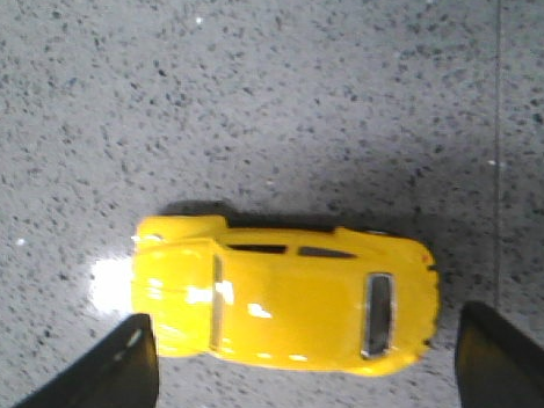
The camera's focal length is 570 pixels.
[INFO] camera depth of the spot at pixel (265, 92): 205mm.
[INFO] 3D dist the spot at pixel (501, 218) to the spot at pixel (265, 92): 94mm.
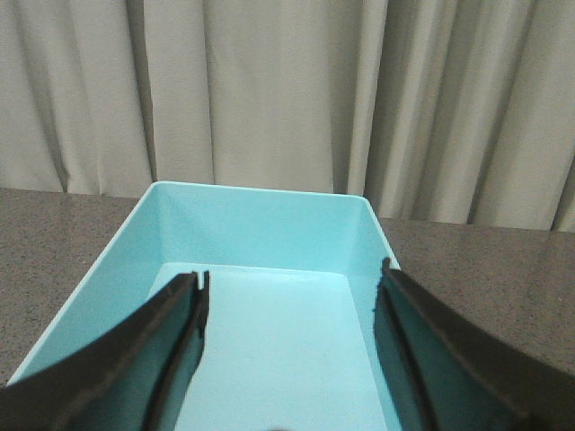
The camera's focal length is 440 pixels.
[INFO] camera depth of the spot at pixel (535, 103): 641mm.
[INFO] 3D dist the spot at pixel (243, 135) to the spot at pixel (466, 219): 391mm.
